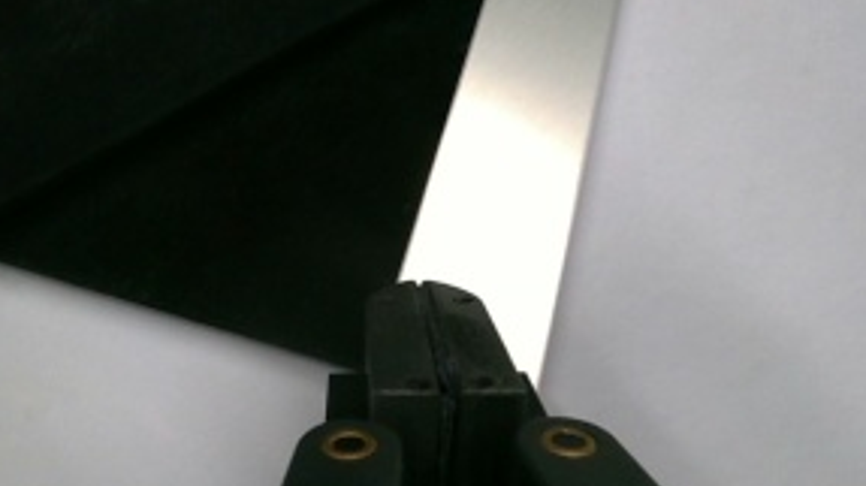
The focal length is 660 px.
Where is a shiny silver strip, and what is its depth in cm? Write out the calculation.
Pixel: (517, 140)
Edge pixels: (448, 126), (584, 154)
Span in the image = √((584 − 448)² + (154 − 126)²) = 139 px
True span ≈ 2.9 cm
Distance = focal length × true span / span in the image = 660 × 2.9 / 139 = 13.8 cm
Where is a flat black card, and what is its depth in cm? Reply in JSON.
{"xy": [179, 122], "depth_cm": 11.6}
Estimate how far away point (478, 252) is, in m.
0.130
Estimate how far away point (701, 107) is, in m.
0.141
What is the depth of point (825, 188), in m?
0.133
